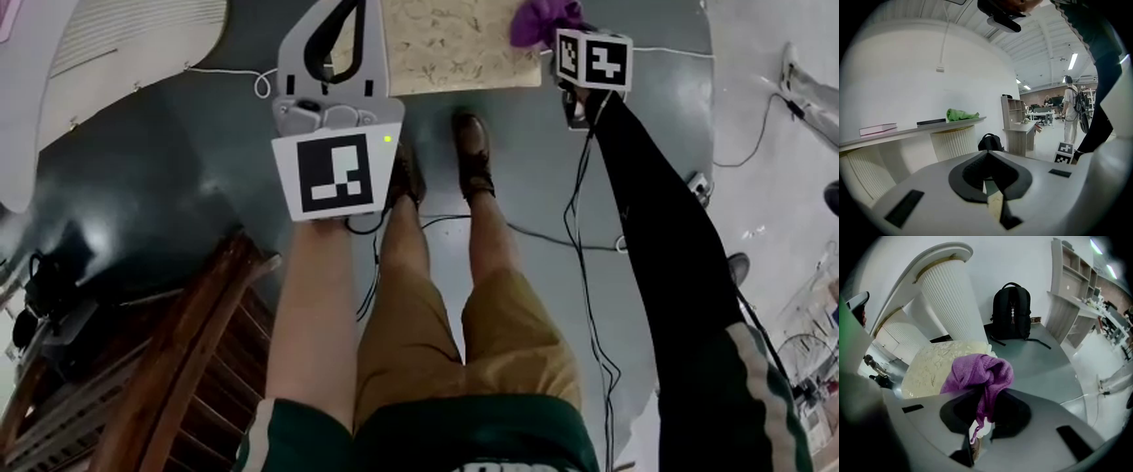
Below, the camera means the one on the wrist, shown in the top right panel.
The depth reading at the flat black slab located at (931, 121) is 292 millimeters.
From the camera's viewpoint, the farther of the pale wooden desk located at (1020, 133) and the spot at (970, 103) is the pale wooden desk located at (1020, 133).
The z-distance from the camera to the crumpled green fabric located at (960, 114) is 297 millimeters.
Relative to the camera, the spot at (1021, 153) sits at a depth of 1029 millimeters.
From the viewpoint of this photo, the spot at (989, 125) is 1007 millimeters away.
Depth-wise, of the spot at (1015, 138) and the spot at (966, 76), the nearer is the spot at (966, 76).
